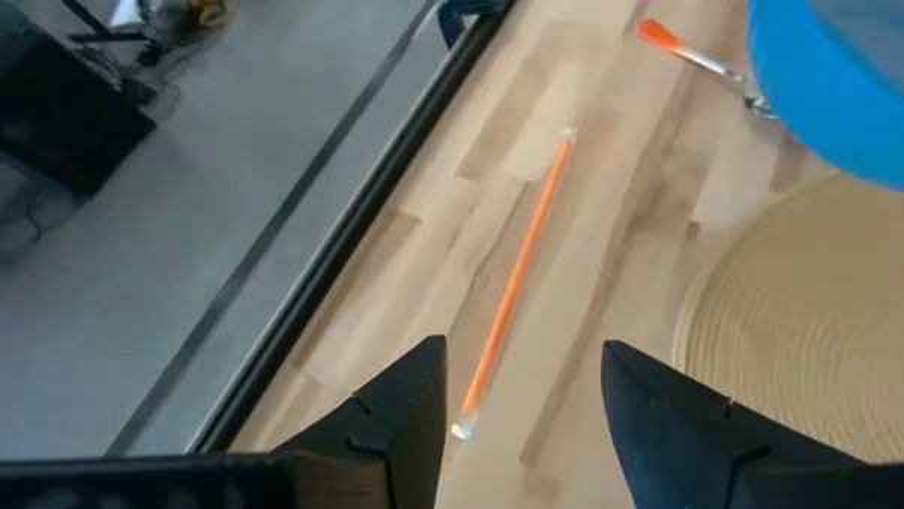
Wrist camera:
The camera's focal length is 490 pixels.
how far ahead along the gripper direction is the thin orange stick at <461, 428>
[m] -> 0.201 meters.
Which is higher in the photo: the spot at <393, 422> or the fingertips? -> The fingertips.
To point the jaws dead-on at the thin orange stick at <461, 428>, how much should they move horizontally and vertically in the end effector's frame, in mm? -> 28 millimeters to the left; 173 millimeters down.
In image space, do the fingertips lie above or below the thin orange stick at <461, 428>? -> Above.
